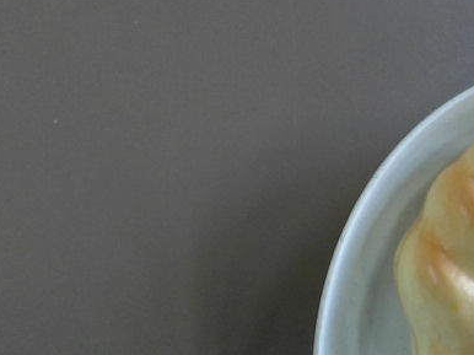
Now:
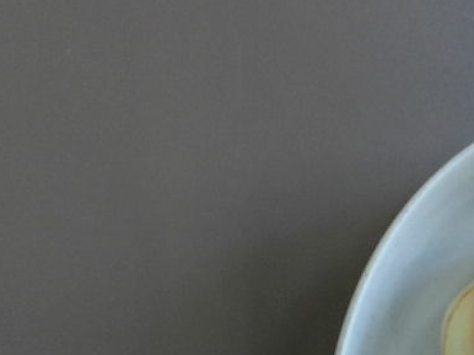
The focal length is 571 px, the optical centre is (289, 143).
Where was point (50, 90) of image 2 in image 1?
[108, 56]
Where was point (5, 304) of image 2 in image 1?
[67, 253]
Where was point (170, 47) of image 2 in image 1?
[219, 18]
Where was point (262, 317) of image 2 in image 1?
[304, 273]
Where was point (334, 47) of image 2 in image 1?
[374, 21]
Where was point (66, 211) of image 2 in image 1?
[123, 169]
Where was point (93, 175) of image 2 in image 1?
[148, 136]
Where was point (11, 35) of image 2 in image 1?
[72, 4]
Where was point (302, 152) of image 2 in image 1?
[343, 120]
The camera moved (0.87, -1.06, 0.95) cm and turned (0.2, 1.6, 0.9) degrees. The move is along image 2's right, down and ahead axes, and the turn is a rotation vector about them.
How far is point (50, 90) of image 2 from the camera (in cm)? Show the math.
Match in image 1: (108, 56)
Lens distortion: small
Without the rotation = (108, 56) rotated by (-0.2, -1.6, -0.9) degrees = (89, 60)
Parallax in x = 89 - 50 = 39 px
Pixels from centre = 89 - 289 = -200 px
Depth = (focal length * move right - pixels from centre * move ahead) / parallax = (571 * 0.87 - (-200) * 0.95) / 39 = (496.77 - (-190)) / 39 = 686.77 / 39 = 17.6 cm
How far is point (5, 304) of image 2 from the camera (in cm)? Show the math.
Match in image 1: (67, 253)
Lens distortion: small
Without the rotation = (67, 253) rotated by (-0.2, -1.6, -0.9) degrees = (50, 260)
Parallax in x = 50 - 5 = 45 px
Pixels from centre = 50 - 289 = -239 px
Depth = (focal length * move right - pixels from centre * move ahead) / parallax = (571 * 0.87 - (-239) * 0.95) / 45 = (496.77 - (-227.05)) / 45 = 723.82 / 45 = 16.1 cm
